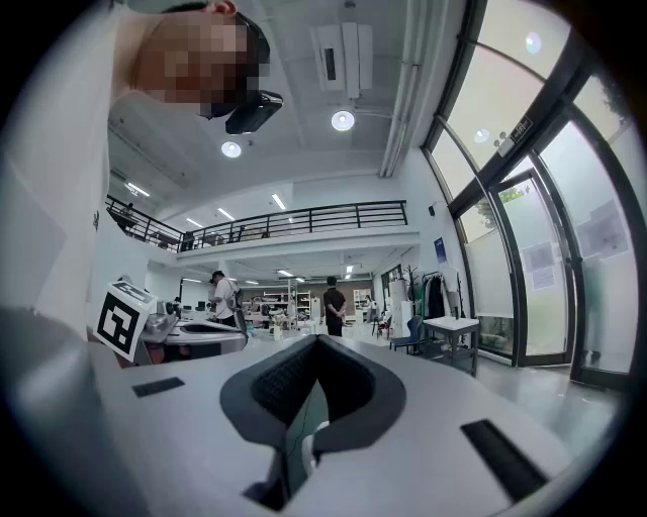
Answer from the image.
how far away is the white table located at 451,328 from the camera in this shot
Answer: 131 centimeters.
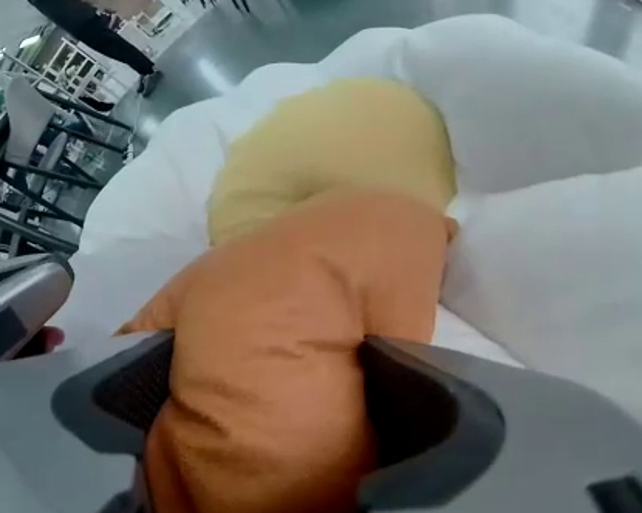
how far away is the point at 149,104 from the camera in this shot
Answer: 124 centimeters.
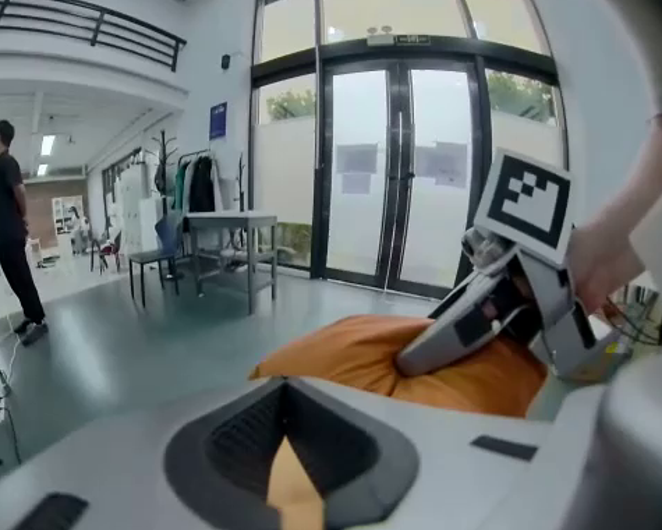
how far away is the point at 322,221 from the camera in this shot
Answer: 237 centimeters.
